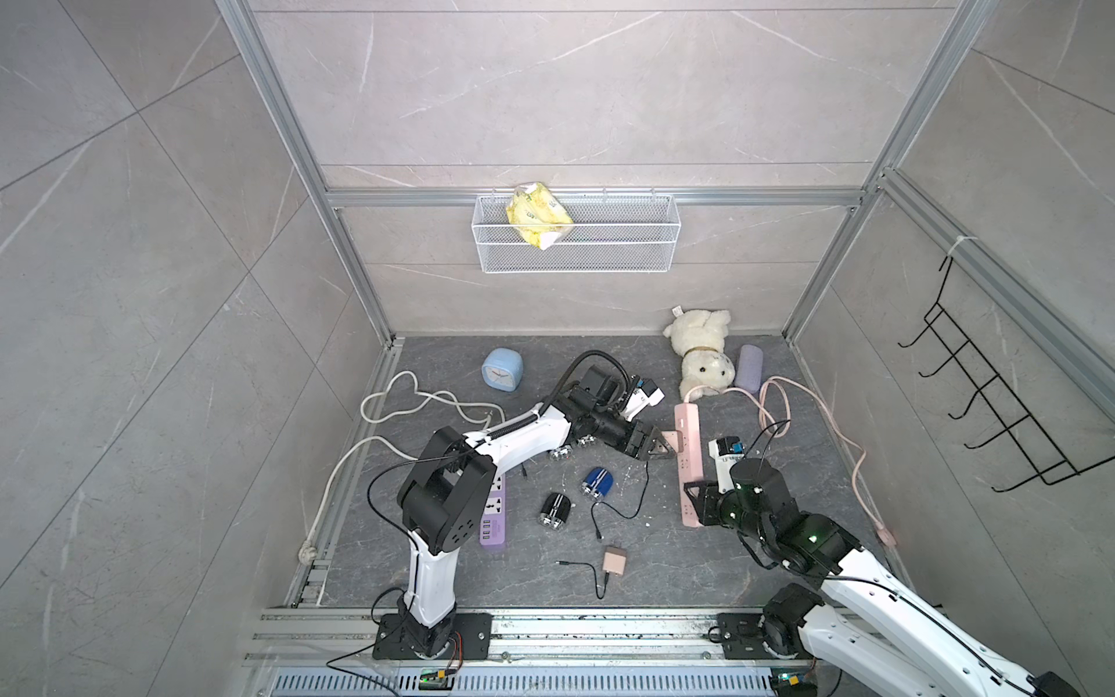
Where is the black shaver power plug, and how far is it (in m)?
(555, 510), 0.873 m
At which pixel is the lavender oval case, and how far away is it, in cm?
(749, 364), 112.5 cm
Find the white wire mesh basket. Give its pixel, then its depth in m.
(606, 235), 0.908 m
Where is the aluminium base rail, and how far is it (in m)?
(283, 654), 0.741 m
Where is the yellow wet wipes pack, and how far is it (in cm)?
(533, 210), 87.9 cm
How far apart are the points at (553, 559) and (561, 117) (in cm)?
86.6
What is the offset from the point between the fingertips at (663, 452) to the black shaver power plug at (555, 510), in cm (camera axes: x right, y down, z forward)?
-21.1, 13.0, 5.4
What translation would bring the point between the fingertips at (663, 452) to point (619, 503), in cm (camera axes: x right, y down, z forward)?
-7.3, 12.8, 9.2
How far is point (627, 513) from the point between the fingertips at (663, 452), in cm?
17.7
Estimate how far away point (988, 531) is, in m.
0.702
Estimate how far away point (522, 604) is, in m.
0.786
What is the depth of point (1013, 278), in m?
0.643
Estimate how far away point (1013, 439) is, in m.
0.644
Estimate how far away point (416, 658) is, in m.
0.730
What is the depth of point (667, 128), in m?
0.841
